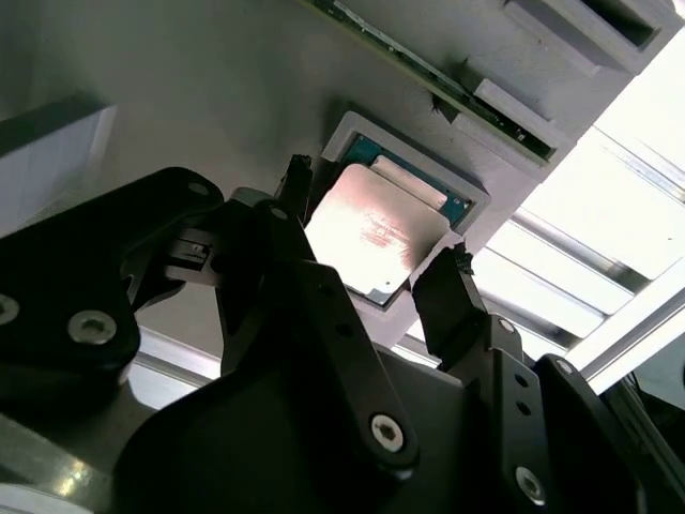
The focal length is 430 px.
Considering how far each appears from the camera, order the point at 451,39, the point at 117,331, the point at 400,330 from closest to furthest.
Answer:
the point at 117,331
the point at 451,39
the point at 400,330

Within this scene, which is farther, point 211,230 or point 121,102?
point 121,102

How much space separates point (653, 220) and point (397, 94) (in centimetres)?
11.6

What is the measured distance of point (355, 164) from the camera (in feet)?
0.448

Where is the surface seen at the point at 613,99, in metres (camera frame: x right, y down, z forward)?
(0.089, -0.051, 0.136)

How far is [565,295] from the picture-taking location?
0.189 metres

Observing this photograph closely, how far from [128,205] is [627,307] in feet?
0.673

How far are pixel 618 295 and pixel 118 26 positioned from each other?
0.219 metres

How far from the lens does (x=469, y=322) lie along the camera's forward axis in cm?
12.2

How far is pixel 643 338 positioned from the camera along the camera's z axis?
0.200 metres

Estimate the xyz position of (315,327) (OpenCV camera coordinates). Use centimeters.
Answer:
(-0.5, 1.3, 7.6)

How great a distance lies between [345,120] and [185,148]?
5.9 centimetres

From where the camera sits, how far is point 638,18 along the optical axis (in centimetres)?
10.5

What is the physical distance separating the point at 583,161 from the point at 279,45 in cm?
11.5

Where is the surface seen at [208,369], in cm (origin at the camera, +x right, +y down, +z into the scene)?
(-6.9, 6.0, 22.0)

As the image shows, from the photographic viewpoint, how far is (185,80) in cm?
13.8

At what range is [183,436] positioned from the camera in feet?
0.183

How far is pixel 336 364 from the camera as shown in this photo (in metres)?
0.070

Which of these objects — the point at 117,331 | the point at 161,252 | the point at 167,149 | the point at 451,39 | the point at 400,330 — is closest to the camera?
the point at 117,331

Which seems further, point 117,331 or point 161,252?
point 161,252

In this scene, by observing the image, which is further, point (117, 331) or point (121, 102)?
point (121, 102)

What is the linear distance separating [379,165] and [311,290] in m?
0.066

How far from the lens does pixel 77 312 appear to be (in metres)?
0.063
